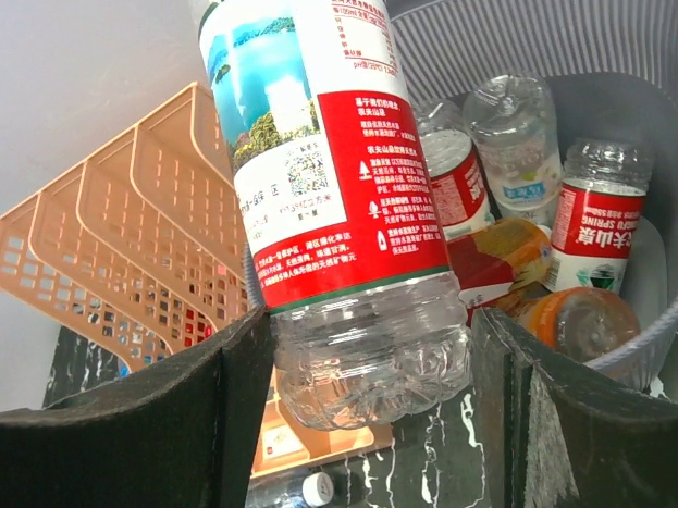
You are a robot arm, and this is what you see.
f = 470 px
[INFO] the red label near (598, 218) grip opening: 5.9 cm
